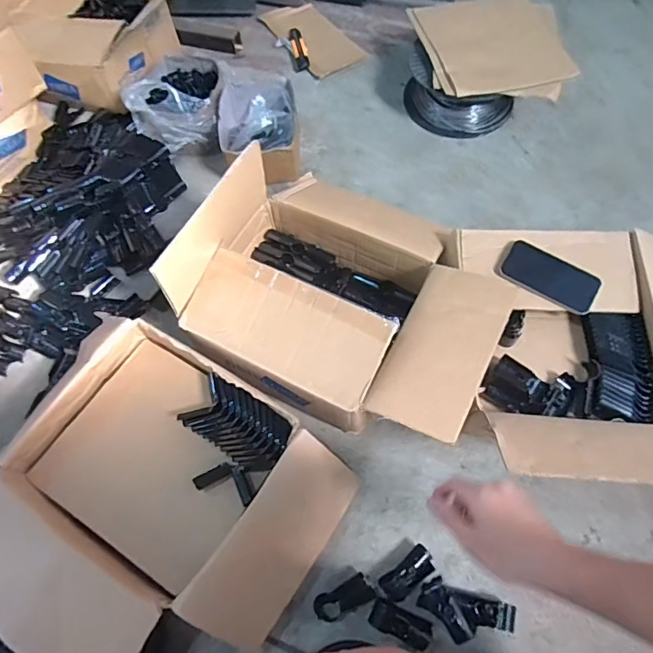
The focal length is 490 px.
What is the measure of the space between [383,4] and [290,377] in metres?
1.089

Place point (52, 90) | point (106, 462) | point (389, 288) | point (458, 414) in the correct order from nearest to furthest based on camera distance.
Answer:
point (458, 414)
point (106, 462)
point (389, 288)
point (52, 90)

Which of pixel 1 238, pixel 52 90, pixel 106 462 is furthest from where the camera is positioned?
pixel 52 90

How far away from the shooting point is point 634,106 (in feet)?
3.655

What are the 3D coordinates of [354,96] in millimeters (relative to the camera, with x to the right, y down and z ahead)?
(66, -534, 1139)

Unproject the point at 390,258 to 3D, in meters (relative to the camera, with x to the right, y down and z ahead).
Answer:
(0.108, -0.115, 0.828)

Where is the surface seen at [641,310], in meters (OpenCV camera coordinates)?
(0.477, -0.024, 0.741)

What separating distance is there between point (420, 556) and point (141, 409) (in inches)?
18.40

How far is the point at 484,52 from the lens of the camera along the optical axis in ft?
3.290

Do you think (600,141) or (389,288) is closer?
(389,288)

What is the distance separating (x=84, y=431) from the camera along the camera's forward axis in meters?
0.737

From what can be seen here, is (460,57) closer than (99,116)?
Yes

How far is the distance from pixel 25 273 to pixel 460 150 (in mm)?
912

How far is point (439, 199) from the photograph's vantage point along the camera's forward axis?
3.316 feet

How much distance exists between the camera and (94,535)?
2.175 feet

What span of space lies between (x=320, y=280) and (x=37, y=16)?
0.954 m

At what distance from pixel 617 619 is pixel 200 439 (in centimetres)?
54.0

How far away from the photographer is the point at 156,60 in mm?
1154

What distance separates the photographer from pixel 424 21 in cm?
106.2

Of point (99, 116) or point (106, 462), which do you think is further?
point (99, 116)

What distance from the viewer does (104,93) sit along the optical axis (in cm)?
110.0

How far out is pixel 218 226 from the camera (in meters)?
0.738

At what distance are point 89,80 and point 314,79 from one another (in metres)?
0.501
